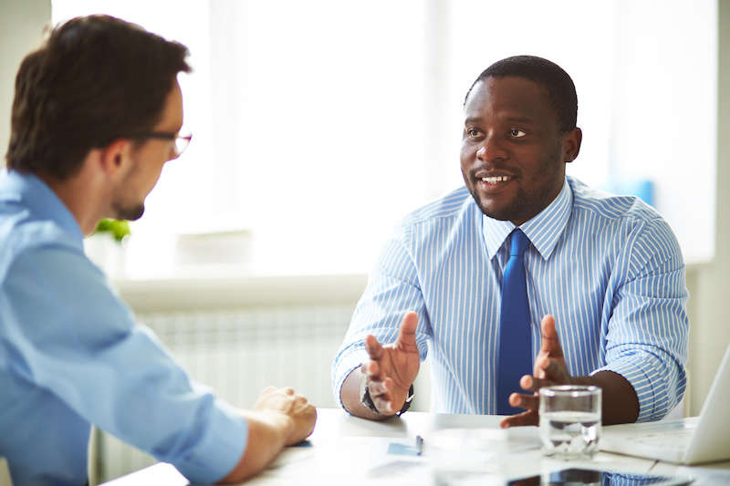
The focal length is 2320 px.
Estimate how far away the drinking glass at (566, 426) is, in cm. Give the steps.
Endpoints: (569, 385), (569, 459)
Physical size ≈ 10.2 cm
Size in pixels = 459 − 385 = 74 px
Distance = focal length × physical size / size in pixels = 2320 × 10.2 / 74 = 319.8 cm
